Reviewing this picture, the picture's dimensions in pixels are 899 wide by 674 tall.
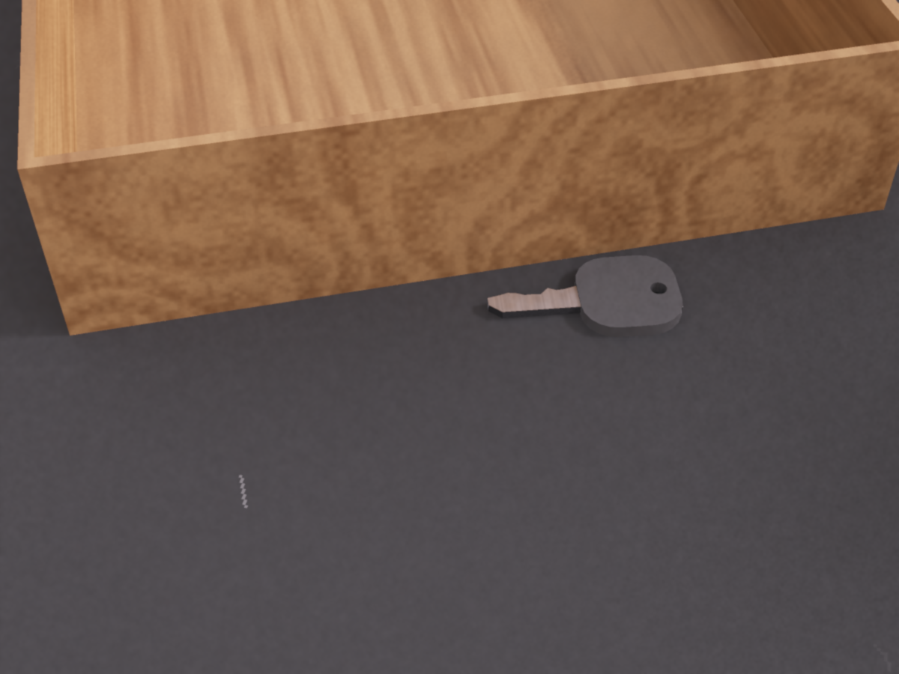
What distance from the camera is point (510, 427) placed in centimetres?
27.8

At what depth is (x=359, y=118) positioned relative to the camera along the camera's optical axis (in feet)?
0.90

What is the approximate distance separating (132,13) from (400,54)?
86 mm

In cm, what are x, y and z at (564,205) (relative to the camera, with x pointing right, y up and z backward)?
(2.7, 3.1, -30.3)

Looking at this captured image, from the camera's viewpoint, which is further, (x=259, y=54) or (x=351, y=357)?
(x=259, y=54)

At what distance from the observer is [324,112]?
1.161 ft

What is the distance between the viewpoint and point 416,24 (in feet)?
1.26

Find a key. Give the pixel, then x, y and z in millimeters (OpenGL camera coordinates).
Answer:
(607, 297), at (37, 9, -302)

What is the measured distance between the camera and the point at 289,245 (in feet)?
0.96

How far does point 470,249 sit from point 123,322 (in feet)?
0.27

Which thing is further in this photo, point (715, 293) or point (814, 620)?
point (715, 293)

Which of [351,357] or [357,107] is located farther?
[357,107]

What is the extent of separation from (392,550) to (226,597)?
0.03 m

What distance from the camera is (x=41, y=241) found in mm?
278

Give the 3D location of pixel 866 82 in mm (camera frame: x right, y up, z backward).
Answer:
(97, 59, -297)

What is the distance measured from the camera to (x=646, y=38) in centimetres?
37.9

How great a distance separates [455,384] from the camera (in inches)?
11.30
